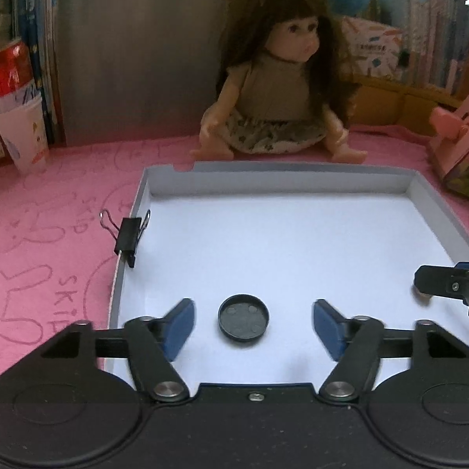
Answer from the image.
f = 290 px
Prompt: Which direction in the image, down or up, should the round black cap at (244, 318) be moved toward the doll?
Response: Up

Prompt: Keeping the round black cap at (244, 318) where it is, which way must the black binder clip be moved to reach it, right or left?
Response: Right

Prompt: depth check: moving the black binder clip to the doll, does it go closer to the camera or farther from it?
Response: Farther

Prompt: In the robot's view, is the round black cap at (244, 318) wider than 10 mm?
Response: Yes

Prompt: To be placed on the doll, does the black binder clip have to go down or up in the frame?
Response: Up

